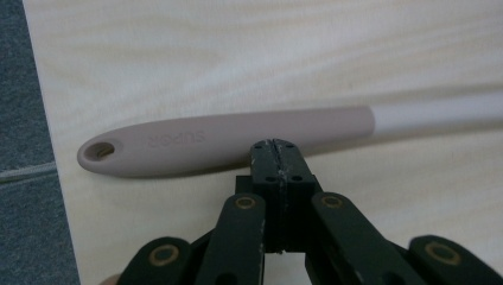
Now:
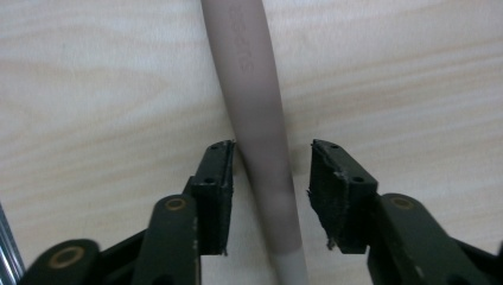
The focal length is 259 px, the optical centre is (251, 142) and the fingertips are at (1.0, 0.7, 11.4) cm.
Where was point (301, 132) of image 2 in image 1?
[337, 94]
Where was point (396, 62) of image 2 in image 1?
[407, 35]
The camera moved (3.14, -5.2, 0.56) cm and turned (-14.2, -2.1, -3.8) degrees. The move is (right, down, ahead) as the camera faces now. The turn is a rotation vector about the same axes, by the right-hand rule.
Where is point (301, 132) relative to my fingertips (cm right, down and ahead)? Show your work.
Match in image 1: (337, 94)
Lens distortion: small
Without the rotation = (337, 94) rotated by (14.2, 2.1, 3.8) degrees = (361, 29)
Shift in y = 29 - 132 = -103 px
Pixels from centre = 29 - 142 = -113 px
Depth = (focal length · move down - pixels from centre · move ahead) / shift = (259 · (-5.2) - (-113) · 0.56) / (-103) = (-1346.8 - (-63.28)) / (-103) = -1283.52 / (-103) = 12.5 cm
Right of the camera = (x - centre x) · depth / focal length = (301 - 251) · 12.5 / 259 = 2.4 cm
Down from the camera = (y - centre y) · depth / focal length = (132 - 142) · 12.5 / 259 = -0.5 cm
From the fingertips = (right, down, depth) - fingertips = (2.4, -0.5, 12.5) - (1.0, 0.7, 11.4) = (1.4, -1.2, 1.1) cm
Is that point where the fingertips would close? maybe
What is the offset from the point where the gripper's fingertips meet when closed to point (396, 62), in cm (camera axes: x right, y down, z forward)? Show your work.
Match in image 1: (407, 35)
Lens distortion: small
Without the rotation = (407, 35) rotated by (14.2, 2.1, 3.8) degrees = (455, -41)
Shift in y = -41 - 62 = -103 px
Pixels from centre = -41 - 142 = -183 px
Depth = (focal length · move down - pixels from centre · move ahead) / shift = (259 · (-5.2) - (-183) · 0.56) / (-103) = (-1346.8 - (-102.48)) / (-103) = -1244.32 / (-103) = 12.1 cm
Right of the camera = (x - centre x) · depth / focal length = (396 - 251) · 12.1 / 259 = 6.8 cm
Down from the camera = (y - centre y) · depth / focal length = (62 - 142) · 12.1 / 259 = -3.7 cm
From the fingertips = (right, down, depth) - fingertips = (6.8, -3.7, 12.1) - (1.0, 0.7, 11.4) = (5.8, -4.4, 0.7) cm
Is that point where the fingertips would close? no
